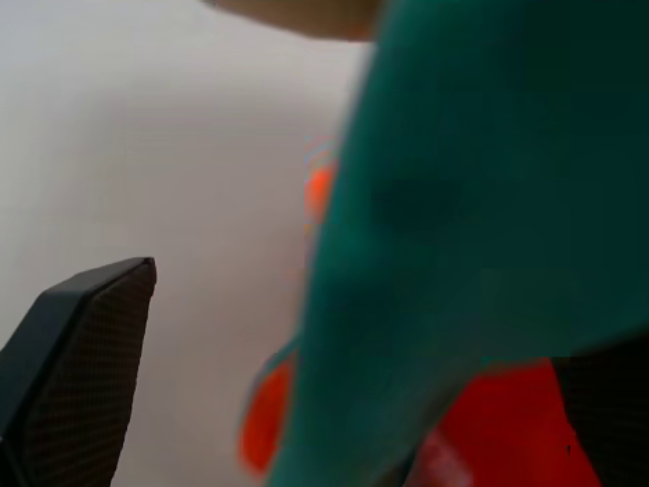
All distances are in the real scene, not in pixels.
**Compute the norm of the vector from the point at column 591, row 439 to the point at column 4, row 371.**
around 8.3 centimeters

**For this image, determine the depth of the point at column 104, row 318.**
around 7.6 centimeters

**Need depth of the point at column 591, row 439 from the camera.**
around 8.5 centimeters

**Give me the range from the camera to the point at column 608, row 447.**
around 8.1 centimeters

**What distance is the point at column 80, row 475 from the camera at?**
around 6.8 centimeters

